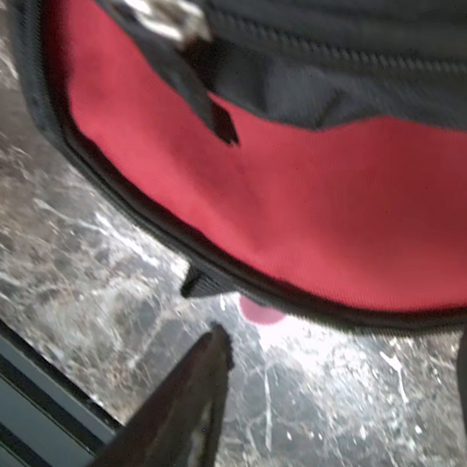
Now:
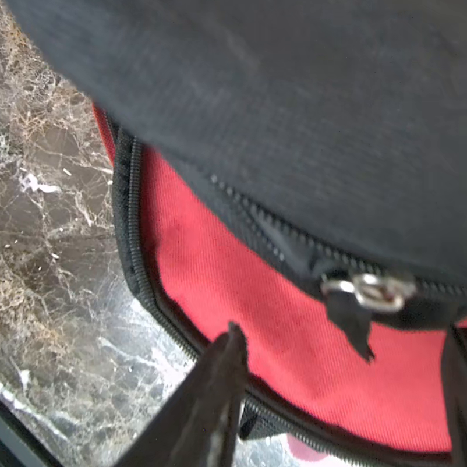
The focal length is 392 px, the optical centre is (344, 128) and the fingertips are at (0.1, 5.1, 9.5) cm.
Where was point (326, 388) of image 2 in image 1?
[271, 241]
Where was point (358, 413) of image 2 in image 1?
[307, 269]
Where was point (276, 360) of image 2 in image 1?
[213, 210]
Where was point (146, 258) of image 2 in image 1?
[52, 88]
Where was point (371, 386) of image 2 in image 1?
[322, 243]
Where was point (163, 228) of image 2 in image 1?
[76, 57]
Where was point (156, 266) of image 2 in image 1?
[67, 99]
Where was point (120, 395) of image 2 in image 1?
[63, 257]
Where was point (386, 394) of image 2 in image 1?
[338, 252]
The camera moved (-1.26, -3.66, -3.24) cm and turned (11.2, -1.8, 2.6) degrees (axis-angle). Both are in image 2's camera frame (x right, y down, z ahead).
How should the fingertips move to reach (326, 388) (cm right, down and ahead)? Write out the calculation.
Match in image 1: (271, 241)
Lens distortion: small, but non-square pixels can throw off triangulation
Depth by eye ≈ 17.1 cm
Right of the camera ≈ -0.8 cm
Down from the camera ≈ 10.6 cm
From the fingertips = (right, down, depth) − fingertips = (-0.8, 10.6, 17.1) − (0.1, 5.1, 9.5) = (-0.9, 5.5, 7.6) cm
Between the fingers? no
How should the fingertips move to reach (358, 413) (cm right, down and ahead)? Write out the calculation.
Match in image 1: (307, 269)
Lens distortion: small, but non-square pixels can throw off triangulation
Depth by eye ≈ 17.1 cm
Right of the camera ≈ 0.6 cm
Down from the camera ≈ 11.6 cm
From the fingertips = (right, down, depth) − fingertips = (0.6, 11.6, 17.1) − (0.1, 5.1, 9.5) = (0.5, 6.5, 7.6) cm
Between the fingers? no
